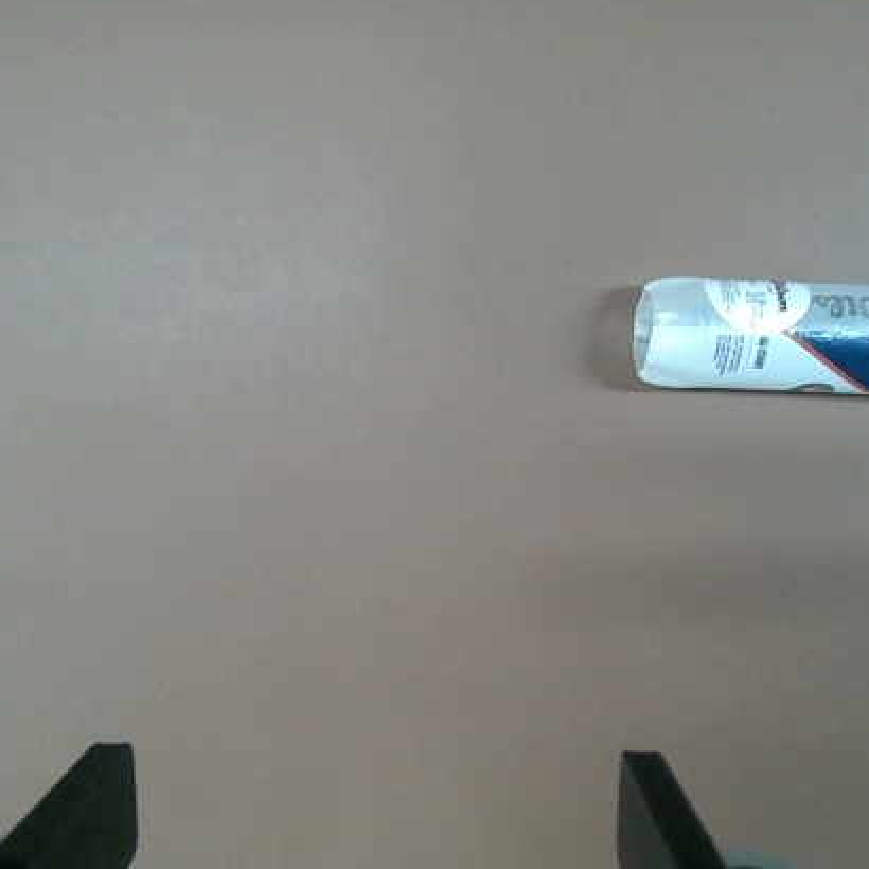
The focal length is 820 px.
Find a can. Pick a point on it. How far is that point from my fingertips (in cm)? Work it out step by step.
Where the fingertips would meet: at (379, 798), depth ~ 16.4 cm
Can: at (708, 331), depth ~ 53.8 cm
Forward = object depth - fingertip depth = 53.8 - 16.4 = 37.4 cm
Right of the fingertips ~ 19.3 cm
Down from the fingertips ~ -16.5 cm
Total distance = sqrt(forward**2 + right**2 + down**2) = sqrt(37.4**2 + 19.3**2 + (-16.5)**2) = 45.2 cm
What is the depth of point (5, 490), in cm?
65.7
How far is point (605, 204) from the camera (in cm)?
59.7
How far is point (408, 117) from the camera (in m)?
0.595
